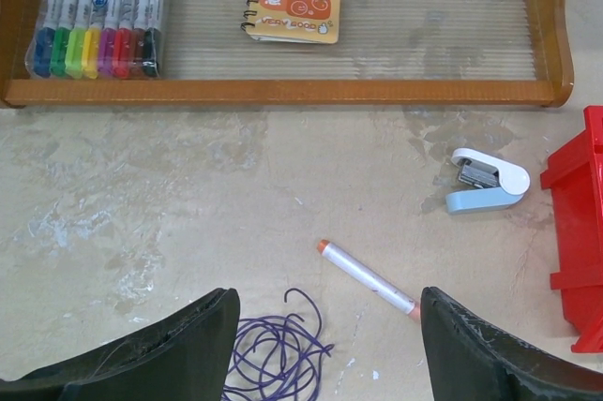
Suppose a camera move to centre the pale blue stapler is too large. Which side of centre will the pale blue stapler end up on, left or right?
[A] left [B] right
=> [A] left
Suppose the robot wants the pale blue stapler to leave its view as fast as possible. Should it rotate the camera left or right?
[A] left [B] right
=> [A] left
